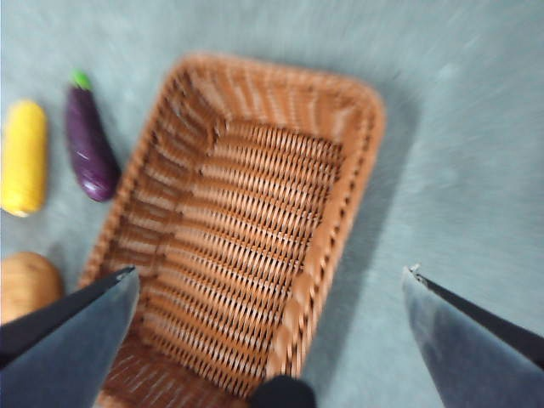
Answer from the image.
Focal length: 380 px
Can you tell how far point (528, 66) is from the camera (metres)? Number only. 0.293
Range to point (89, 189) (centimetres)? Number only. 35.8
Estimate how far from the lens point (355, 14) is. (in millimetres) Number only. 346
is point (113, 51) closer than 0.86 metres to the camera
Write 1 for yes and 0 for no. 1
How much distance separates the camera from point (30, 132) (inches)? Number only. 15.9
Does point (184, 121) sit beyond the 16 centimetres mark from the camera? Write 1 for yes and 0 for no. 1
